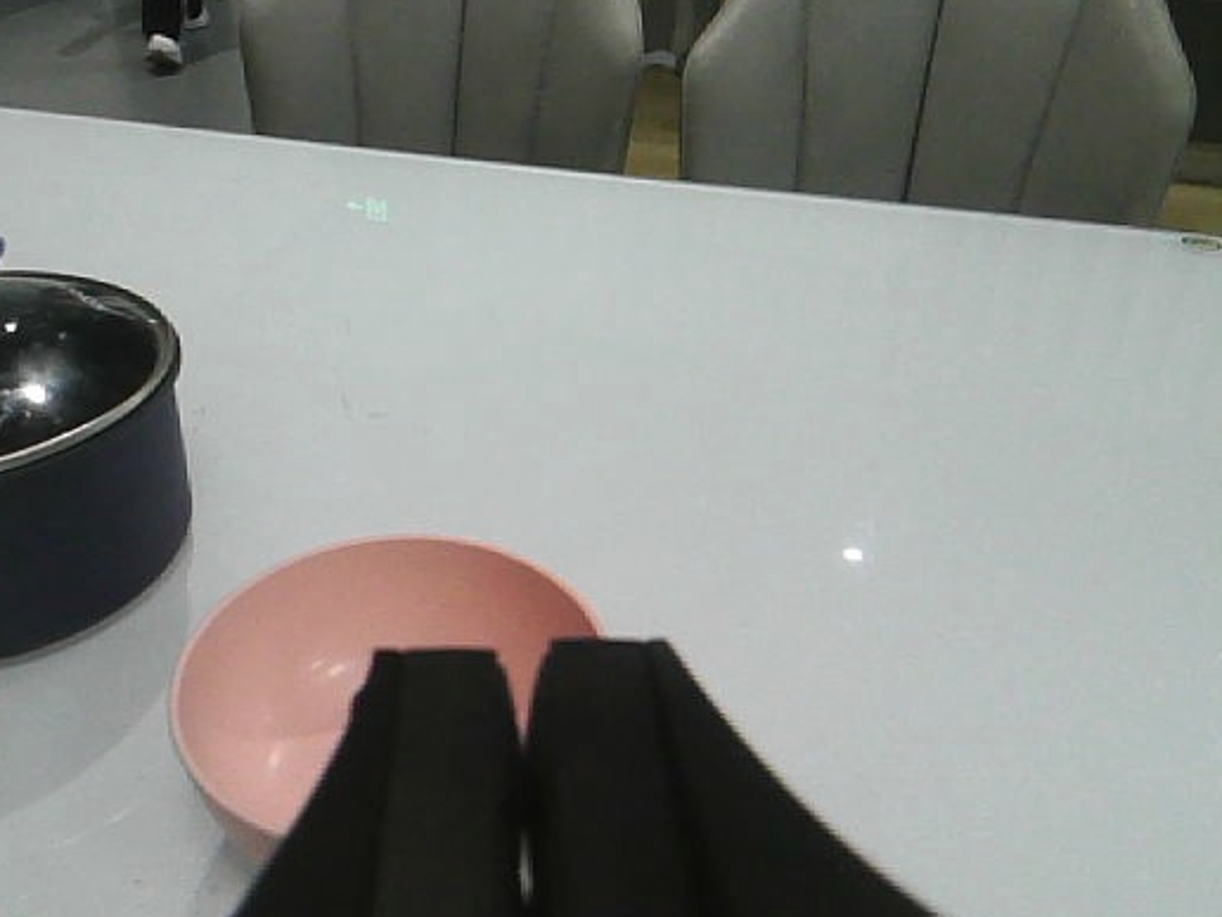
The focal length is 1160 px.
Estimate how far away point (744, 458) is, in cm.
56.5
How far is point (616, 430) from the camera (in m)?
0.586
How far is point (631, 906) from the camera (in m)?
0.076
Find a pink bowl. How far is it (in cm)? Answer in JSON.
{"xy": [273, 667], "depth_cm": 38.9}
